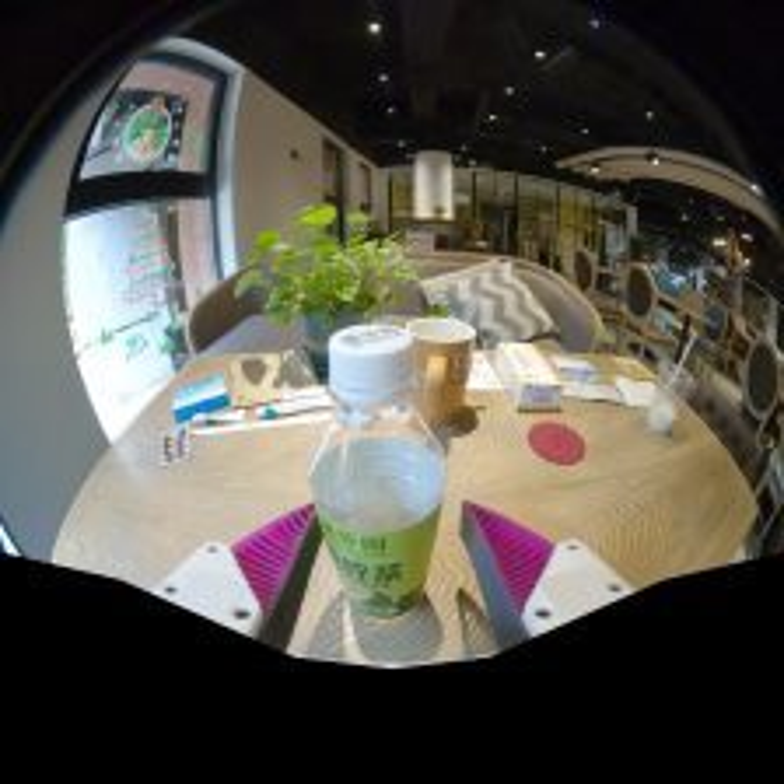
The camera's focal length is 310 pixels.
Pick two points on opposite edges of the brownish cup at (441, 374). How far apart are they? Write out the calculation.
Physical size ≈ 13.9 cm
Edges: (441, 320), (441, 421)
Size in pixels = 421 - 320 = 101 px
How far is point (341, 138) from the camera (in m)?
3.08
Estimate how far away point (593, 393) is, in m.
0.48
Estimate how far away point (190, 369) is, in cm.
58.0
